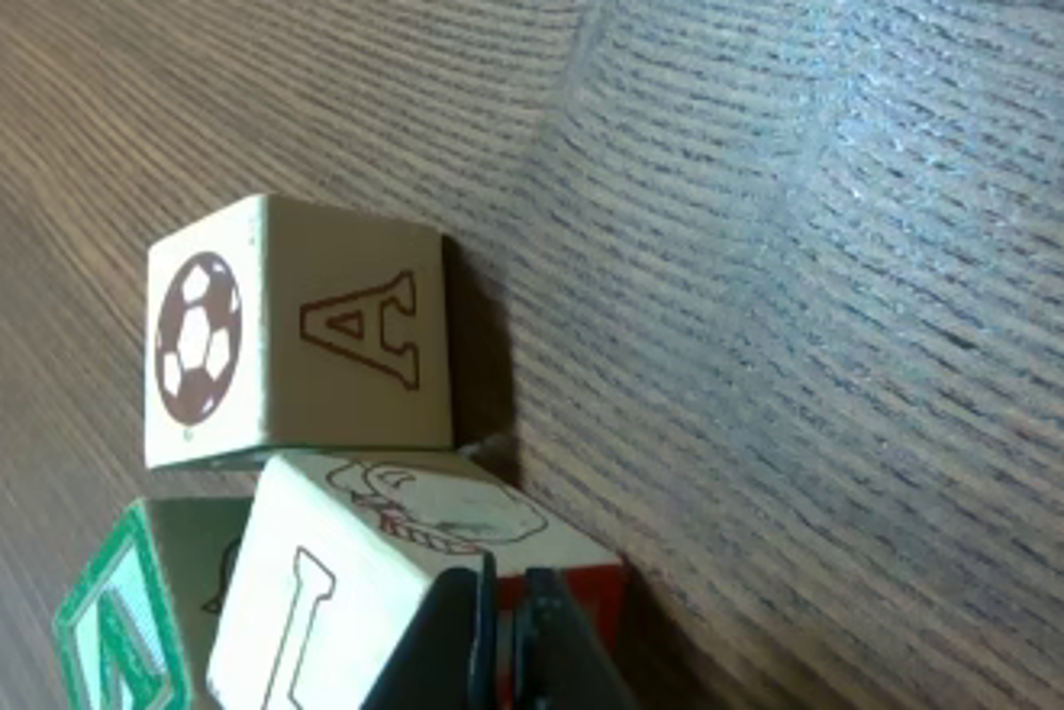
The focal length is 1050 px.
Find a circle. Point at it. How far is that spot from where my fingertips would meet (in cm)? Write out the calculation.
Where the fingertips would meet: pixel (501, 617), depth ≈ 9.5 cm
Circle: pixel (201, 301), depth ≈ 12.9 cm
Forward = object depth - fingertip depth = 12.9 - 9.5 = 3.4 cm
Right of the fingertips ≈ -3.7 cm
Down from the fingertips ≈ -2.6 cm
Straight-line distance = √(forward² + right² + down²) = √(3.4² + (-3.7)² + (-2.6)²) = 5.7 cm
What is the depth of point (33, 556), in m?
0.226
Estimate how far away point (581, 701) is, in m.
0.067
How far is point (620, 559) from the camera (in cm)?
11.4
